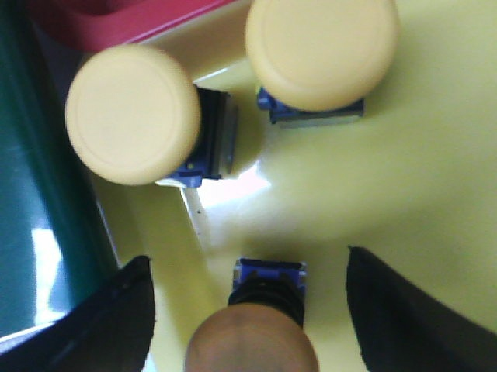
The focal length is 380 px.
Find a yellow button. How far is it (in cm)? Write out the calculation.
Location: (133, 106)
Endpoints: (133, 45), (133, 184)
Span in the image = 184 - 45 = 139 px
True span ≈ 3.9 cm
Depth = focal length * true span / span in the image = 380 * 3.9 / 139 = 10.7 cm
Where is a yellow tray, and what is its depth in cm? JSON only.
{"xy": [399, 182], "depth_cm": 16.9}
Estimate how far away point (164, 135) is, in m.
0.104
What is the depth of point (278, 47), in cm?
10.0
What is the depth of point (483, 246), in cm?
16.5
